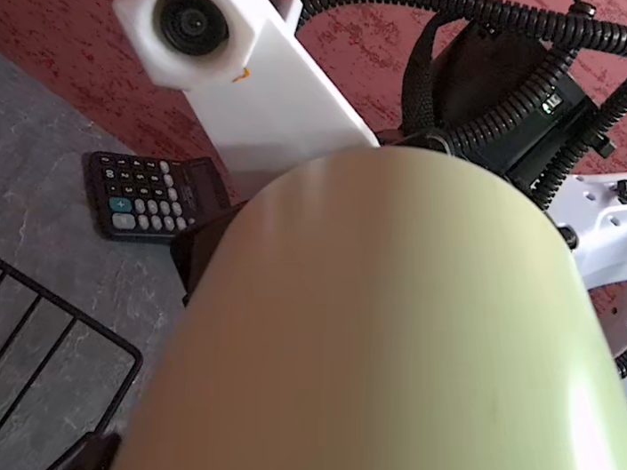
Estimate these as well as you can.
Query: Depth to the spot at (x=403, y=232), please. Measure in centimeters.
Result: I'd say 9.0 cm.
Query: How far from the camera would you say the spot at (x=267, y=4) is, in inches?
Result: 6.6 in or so.
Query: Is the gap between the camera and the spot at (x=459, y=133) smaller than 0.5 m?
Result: Yes
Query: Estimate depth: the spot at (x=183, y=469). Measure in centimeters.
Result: Somewhere near 7.1 cm.
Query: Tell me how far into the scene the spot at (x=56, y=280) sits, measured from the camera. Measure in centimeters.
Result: The camera is 58.2 cm from the spot at (x=56, y=280).
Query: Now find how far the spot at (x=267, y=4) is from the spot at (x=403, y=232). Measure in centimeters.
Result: I'd say 10.2 cm.
